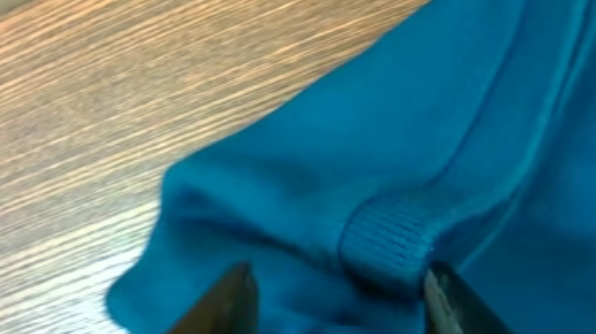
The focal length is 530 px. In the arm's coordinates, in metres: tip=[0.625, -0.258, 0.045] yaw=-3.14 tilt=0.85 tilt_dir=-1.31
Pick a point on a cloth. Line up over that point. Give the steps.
Cloth: pixel (587, 139)
Where the gripper would land: (371, 288)
Error right in the image ≈ 0.052 m
Error up in the image ≈ 0.035 m
Image right, in the arm's axes = (cos(yaw), sin(yaw)) = (cos(-3.14), sin(-3.14)) = (-1.000, -0.002)
Image up, in the arm's axes = (-sin(yaw), cos(yaw)) = (0.002, -1.000)
Move = error right × image right + error up × image up = 0.052 × (-1.000, -0.002) + 0.035 × (0.002, -1.000) = (-0.052, -0.035) m
Goal = tip + move = (0.625, -0.258) + (-0.052, -0.035) = (0.573, -0.293) m
Length of the move = √((-0.052)² + (-0.035)²) = 0.063 m
Lined up before moving (within 0.02 m)? 0.063 ≥ 0.02, so no
